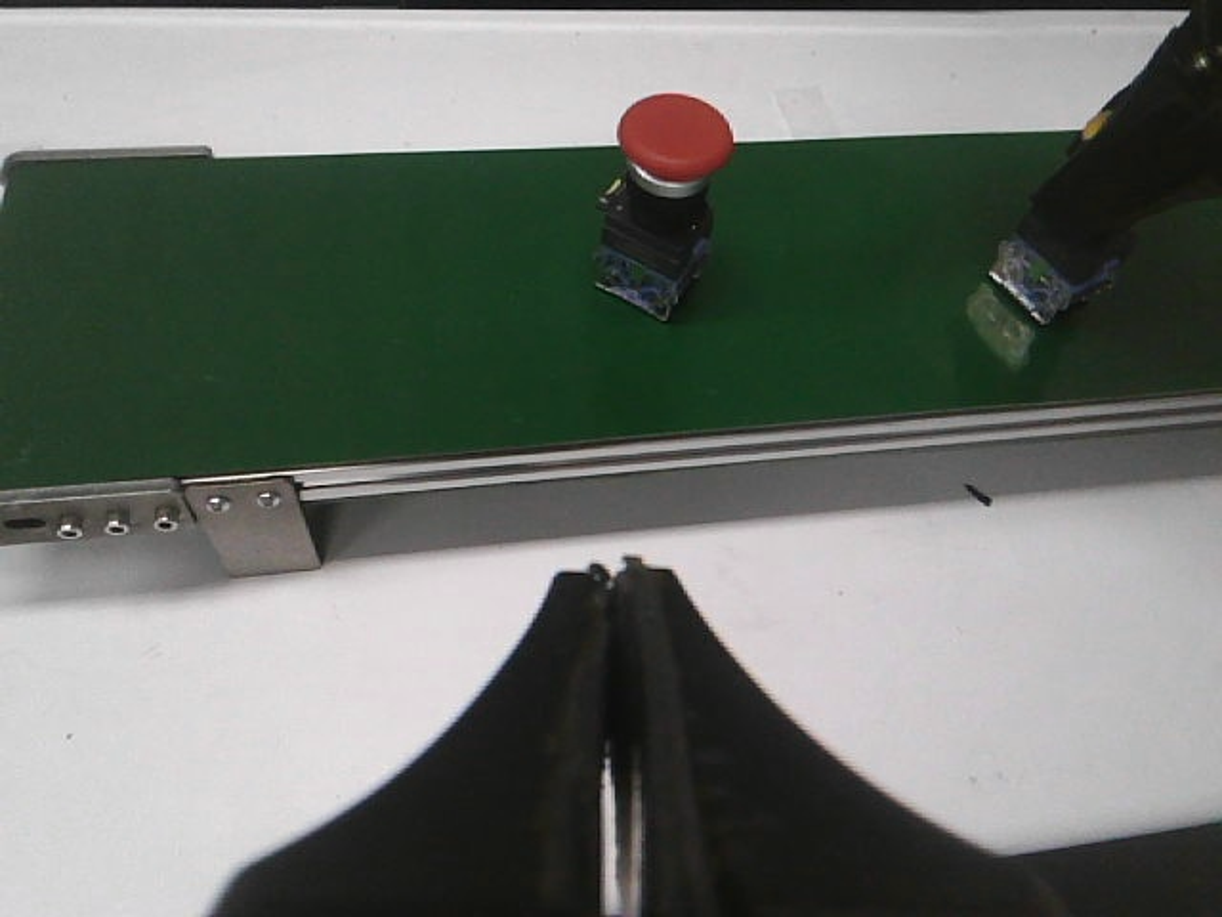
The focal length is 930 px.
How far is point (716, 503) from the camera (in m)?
0.39
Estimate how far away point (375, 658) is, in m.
0.34
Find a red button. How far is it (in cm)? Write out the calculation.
Location: (673, 134)
Opposite edges: (619, 137), (732, 137)
Size in pixels = 732 − 619 = 113 px
Actual size ≈ 3.6 cm
Depth = focal length × actual size / size in pixels = 930 × 3.6 / 113 = 29.6 cm
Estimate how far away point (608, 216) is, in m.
0.32
